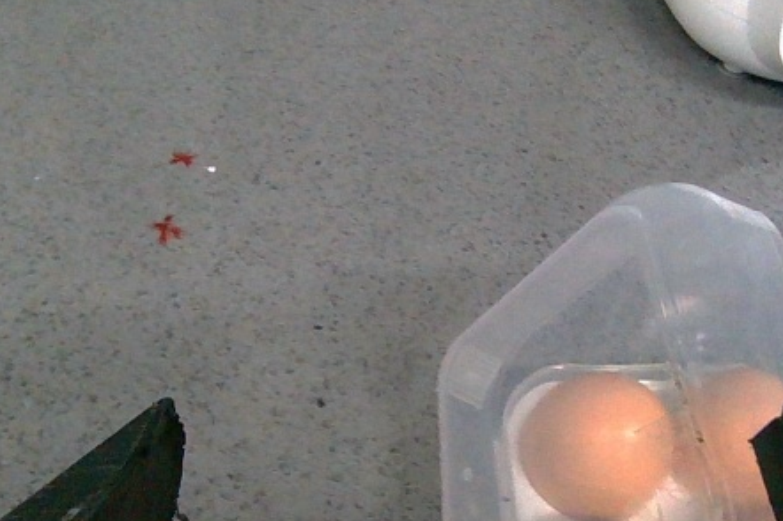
Operator: Check whether the width of the egg near (594,440) is under 3.5 inches.
Robot: yes
Operator: distance camera the egg near (594,440)
I need it in inches. Digits only.
Robot: 7.5
